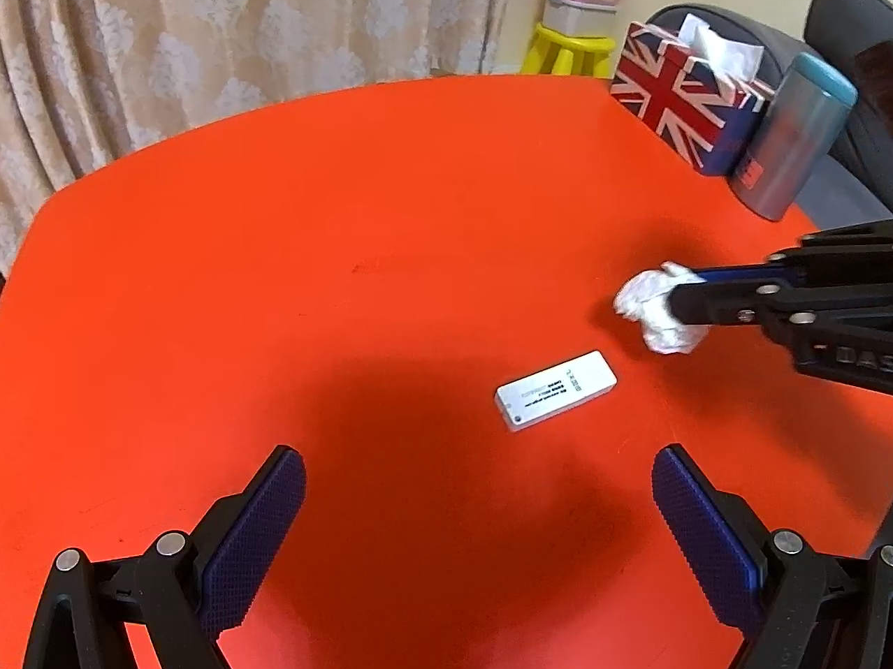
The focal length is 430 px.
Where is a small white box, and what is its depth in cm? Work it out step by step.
Position in the image: (527, 401)
Edges: (547, 369), (564, 410)
Apparent span = √((564 - 547)² + (410 - 369)²) = 44 px
Real span ≈ 2.1 cm
Distance = focal length × real span / apparent span = 430 × 2.1 / 44 = 20.5 cm
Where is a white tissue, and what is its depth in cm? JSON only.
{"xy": [732, 58], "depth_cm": 30.4}
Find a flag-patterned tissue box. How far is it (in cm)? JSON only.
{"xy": [709, 114], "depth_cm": 30.6}
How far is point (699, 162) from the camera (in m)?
0.34
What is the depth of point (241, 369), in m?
0.18
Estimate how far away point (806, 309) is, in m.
0.12
